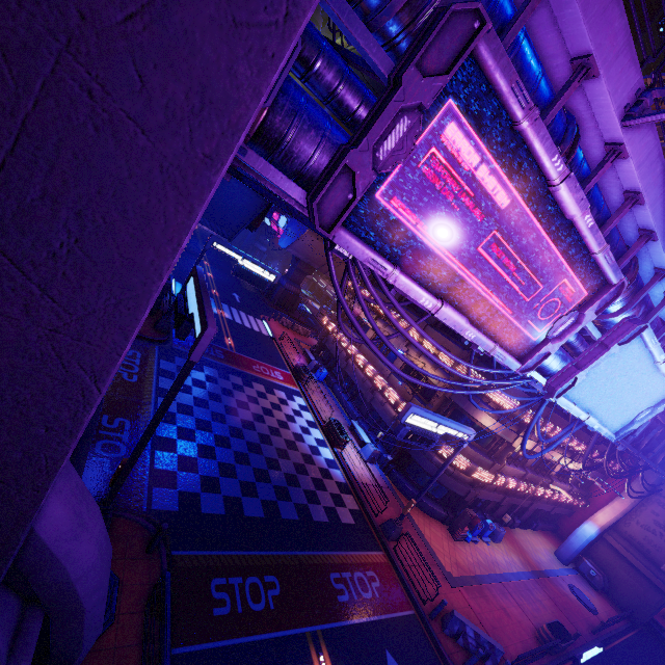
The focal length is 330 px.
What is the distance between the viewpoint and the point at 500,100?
178 inches

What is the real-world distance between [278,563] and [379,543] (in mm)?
6512

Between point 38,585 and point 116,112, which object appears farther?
point 38,585

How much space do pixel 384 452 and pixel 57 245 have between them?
965 inches

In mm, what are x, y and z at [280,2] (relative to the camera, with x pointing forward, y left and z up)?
(2561, 404, 2541)

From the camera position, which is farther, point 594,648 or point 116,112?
point 594,648

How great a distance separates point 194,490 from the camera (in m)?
13.1

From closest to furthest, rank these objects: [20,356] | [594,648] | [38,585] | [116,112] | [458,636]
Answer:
[116,112]
[20,356]
[38,585]
[458,636]
[594,648]

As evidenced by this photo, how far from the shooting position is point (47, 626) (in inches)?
200

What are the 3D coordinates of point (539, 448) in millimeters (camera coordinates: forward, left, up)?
(23203, -14466, -8085)

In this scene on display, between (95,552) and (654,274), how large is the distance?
560 inches

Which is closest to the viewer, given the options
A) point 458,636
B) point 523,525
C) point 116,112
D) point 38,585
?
point 116,112

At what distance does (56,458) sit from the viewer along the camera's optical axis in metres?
3.52

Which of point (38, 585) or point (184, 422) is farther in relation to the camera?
point (184, 422)

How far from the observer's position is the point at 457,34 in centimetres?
388

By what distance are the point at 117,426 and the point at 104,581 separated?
393 inches

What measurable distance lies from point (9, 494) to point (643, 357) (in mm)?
14756

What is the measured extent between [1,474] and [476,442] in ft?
74.7

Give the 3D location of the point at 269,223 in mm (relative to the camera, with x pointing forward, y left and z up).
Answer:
(57688, 10907, 18839)

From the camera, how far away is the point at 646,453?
2041 cm

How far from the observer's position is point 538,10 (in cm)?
512

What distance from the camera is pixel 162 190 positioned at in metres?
2.81

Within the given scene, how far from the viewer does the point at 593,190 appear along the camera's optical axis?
7.02 meters
